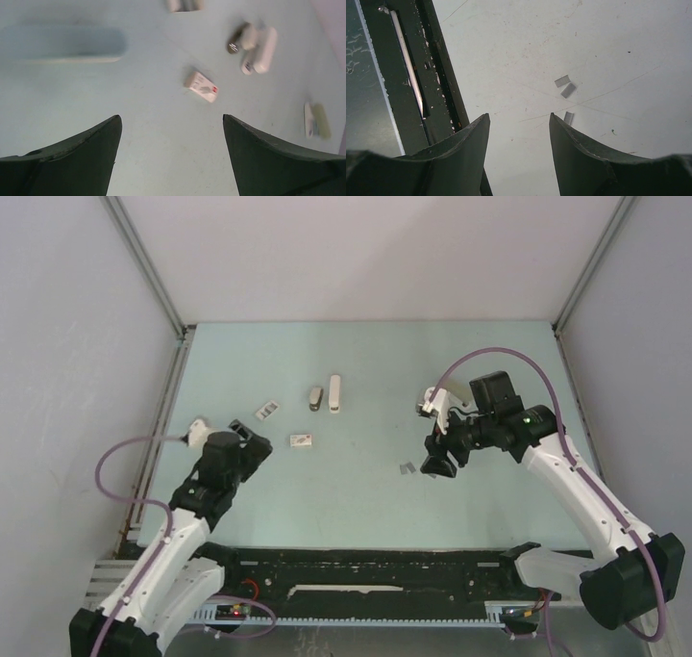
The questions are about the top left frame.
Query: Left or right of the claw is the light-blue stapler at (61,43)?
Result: left
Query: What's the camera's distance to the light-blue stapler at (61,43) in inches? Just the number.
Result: 7.6
